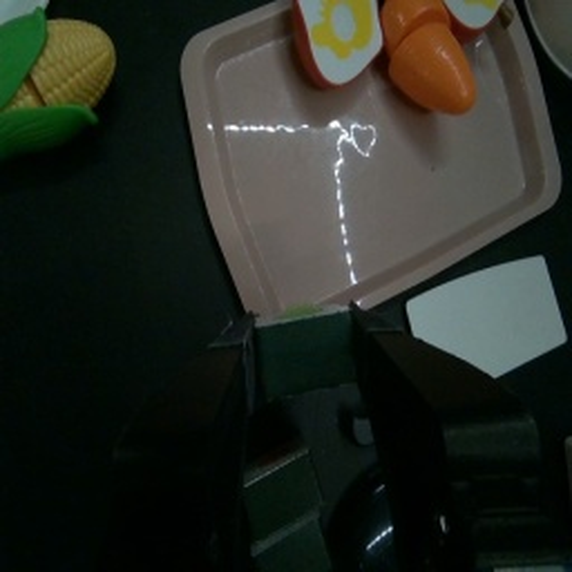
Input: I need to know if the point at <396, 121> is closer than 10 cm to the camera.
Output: nope
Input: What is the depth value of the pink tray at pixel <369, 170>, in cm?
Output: Roughly 22.2 cm.
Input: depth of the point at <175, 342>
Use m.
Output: It's about 0.200 m away.
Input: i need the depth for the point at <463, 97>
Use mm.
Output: Depth: 199 mm.
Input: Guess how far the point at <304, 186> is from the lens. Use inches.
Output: It's 8.4 in away.
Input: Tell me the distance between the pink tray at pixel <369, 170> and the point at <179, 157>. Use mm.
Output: Roughly 117 mm.
